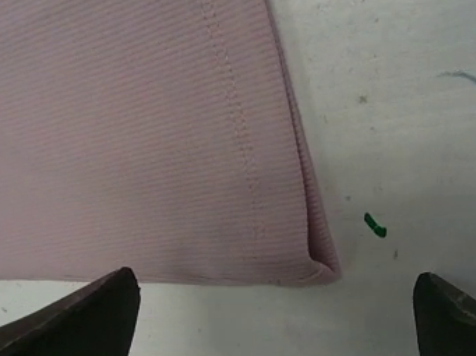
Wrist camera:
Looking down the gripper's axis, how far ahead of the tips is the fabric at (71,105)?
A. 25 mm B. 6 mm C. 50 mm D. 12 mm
C.
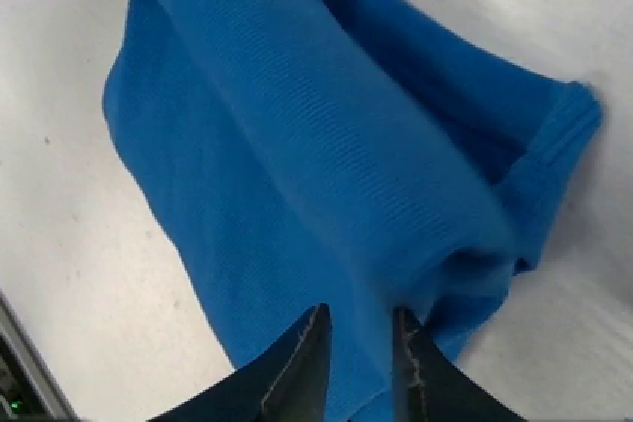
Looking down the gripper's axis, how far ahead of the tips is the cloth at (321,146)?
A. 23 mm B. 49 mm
B.
